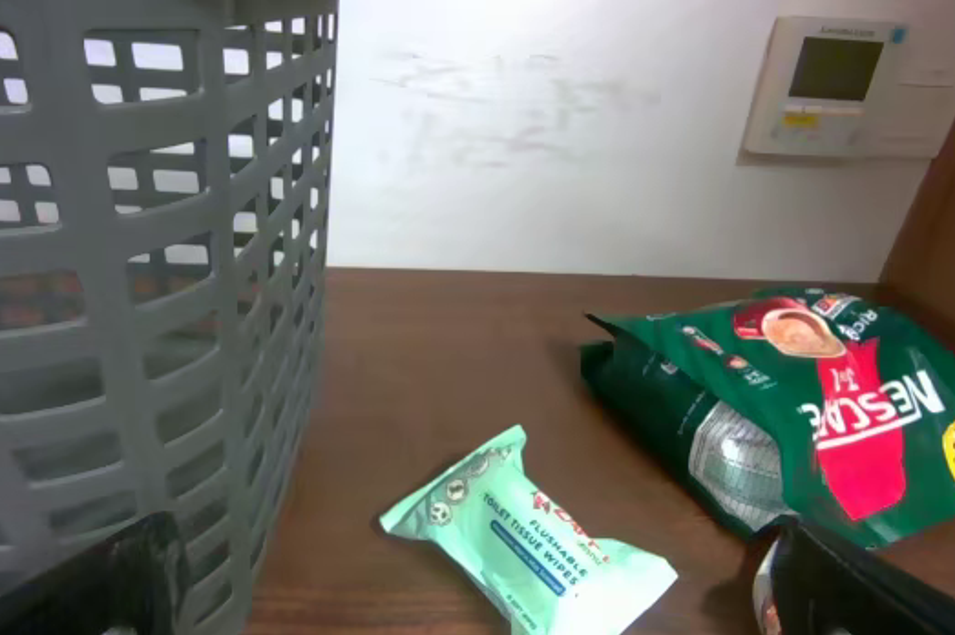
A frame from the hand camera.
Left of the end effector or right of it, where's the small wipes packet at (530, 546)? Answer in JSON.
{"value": "right"}

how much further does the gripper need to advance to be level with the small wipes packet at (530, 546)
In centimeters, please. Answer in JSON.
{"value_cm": 12.7}

